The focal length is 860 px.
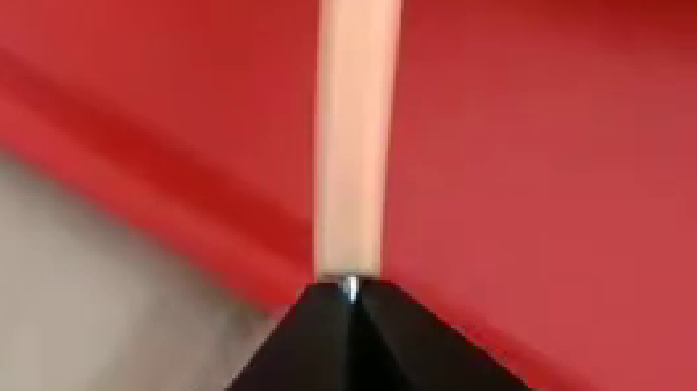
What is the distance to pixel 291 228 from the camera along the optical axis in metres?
0.179

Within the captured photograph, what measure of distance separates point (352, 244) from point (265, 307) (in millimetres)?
60

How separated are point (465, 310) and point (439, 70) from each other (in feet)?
0.178

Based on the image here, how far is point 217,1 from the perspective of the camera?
0.192 meters

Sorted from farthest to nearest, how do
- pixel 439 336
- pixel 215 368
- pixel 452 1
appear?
pixel 452 1 → pixel 215 368 → pixel 439 336

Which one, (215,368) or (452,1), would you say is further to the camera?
(452,1)

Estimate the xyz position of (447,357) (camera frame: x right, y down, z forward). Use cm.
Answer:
(0.9, 1.5, 8.3)

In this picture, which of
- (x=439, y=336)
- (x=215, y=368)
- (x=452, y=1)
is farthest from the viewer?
(x=452, y=1)

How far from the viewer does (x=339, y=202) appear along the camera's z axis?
0.106 meters

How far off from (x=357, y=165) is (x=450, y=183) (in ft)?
0.281

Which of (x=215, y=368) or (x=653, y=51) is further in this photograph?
(x=653, y=51)

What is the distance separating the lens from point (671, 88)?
0.669ft

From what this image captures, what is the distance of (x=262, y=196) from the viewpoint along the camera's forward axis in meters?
0.182

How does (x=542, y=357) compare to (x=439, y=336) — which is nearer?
(x=439, y=336)

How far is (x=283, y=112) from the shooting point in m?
0.187

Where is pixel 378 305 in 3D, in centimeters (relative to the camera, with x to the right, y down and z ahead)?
(0.3, 1.2, 9.6)

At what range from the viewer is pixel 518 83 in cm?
19.8

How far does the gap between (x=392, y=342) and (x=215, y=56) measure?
11.7 cm

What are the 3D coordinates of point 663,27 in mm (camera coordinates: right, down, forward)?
(73, -40, 207)

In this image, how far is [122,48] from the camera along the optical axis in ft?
0.608

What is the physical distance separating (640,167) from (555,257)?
0.097 ft

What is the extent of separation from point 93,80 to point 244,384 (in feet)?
0.409

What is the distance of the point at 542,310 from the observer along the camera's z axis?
186 millimetres
